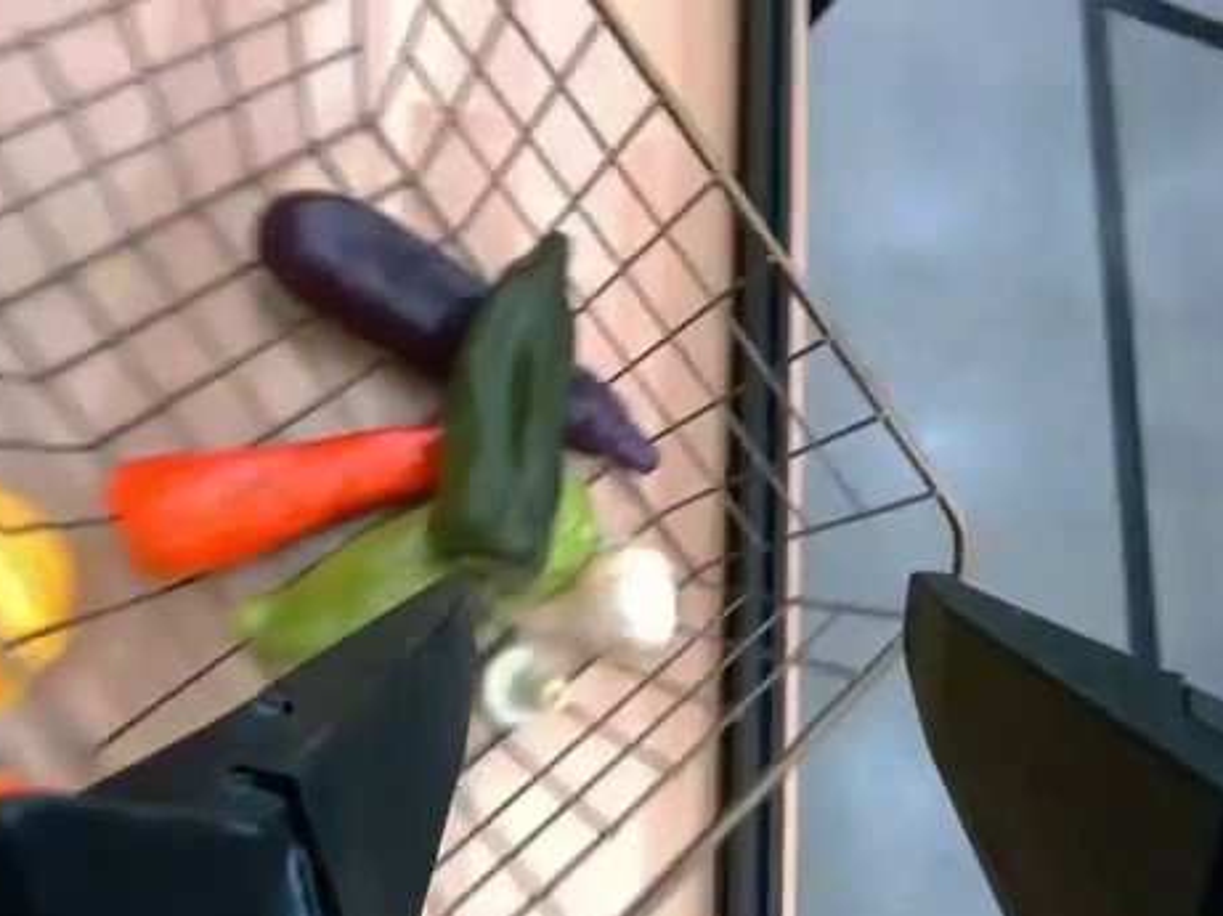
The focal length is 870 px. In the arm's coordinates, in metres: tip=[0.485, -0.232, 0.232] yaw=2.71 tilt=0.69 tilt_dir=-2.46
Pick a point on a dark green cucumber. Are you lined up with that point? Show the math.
Dark green cucumber: at (508, 399)
Spot straight below the gripper: (412, 669)
Error right in the picture ≈ 0.016 m
Error up in the picture ≈ 0.083 m
Picture right, in the arm's axes = (cos(yaw), sin(yaw)) = (cos(2.71), sin(2.71)) = (-0.908, 0.418)
Picture up, in the arm's axes = (-sin(yaw), cos(yaw)) = (-0.418, -0.908)
Move = error right × picture right + error up × picture up = 0.016 × (-0.908, 0.418) + 0.083 × (-0.418, -0.908) = (-0.049, -0.069) m
Target = tip + move = (0.485, -0.232) + (-0.049, -0.069) = (0.436, -0.301) m
Distance to move = √((-0.049)² + (-0.069)²) = 0.085 m
Lined up (within 0.02 m)? 0.085 ≥ 0.02, so no
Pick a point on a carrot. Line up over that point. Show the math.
Carrot: at (269, 492)
Spot straight below the gripper: (412, 669)
Error right in the picture ≈ -0.055 m
Error up in the picture ≈ 0.054 m
Picture right, in the arm's axes = (cos(yaw), sin(yaw)) = (cos(2.71), sin(2.71)) = (-0.908, 0.418)
Picture up, in the arm's axes = (-sin(yaw), cos(yaw)) = (-0.418, -0.908)
Move = error right × picture right + error up × picture up = -0.055 × (-0.908, 0.418) + 0.054 × (-0.418, -0.908) = (0.027, -0.072) m
Target = tip + move = (0.485, -0.232) + (0.027, -0.072) = (0.512, -0.304) m
Distance to move = √(0.027² + (-0.072)²) = 0.077 m
Lined up already (within 0.02 m)? 0.077 ≥ 0.02, so no
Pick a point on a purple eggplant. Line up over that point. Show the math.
Purple eggplant: at (412, 304)
Spot straight below the gripper: (412, 669)
Error right in the picture ≈ -0.014 m
Error up in the picture ≈ 0.123 m
Picture right, in the arm's axes = (cos(yaw), sin(yaw)) = (cos(2.71), sin(2.71)) = (-0.908, 0.418)
Picture up, in the arm's axes = (-sin(yaw), cos(yaw)) = (-0.418, -0.908)
Move = error right × picture right + error up × picture up = -0.014 × (-0.908, 0.418) + 0.123 × (-0.418, -0.908) = (-0.039, -0.118) m
Target = tip + move = (0.485, -0.232) + (-0.039, -0.118) = (0.446, -0.350) m
Distance to move = √((-0.039)² + (-0.118)²) = 0.124 m
Lined up already (within 0.02 m)? 0.124 ≥ 0.02, so no
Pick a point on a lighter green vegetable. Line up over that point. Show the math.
Lighter green vegetable: at (346, 585)
Spot straight below the gripper: (412, 669)
Error right in the picture ≈ -0.029 m
Error up in the picture ≈ 0.024 m
Picture right, in the arm's axes = (cos(yaw), sin(yaw)) = (cos(2.71), sin(2.71)) = (-0.908, 0.418)
Picture up, in the arm's axes = (-sin(yaw), cos(yaw)) = (-0.418, -0.908)
Move = error right × picture right + error up × picture up = -0.029 × (-0.908, 0.418) + 0.024 × (-0.418, -0.908) = (0.016, -0.034) m
Target = tip + move = (0.485, -0.232) + (0.016, -0.034) = (0.501, -0.266) m
Distance to move = √(0.016² + (-0.034)²) = 0.038 m
Lined up already (within 0.02 m)? 0.038 ≥ 0.02, so no
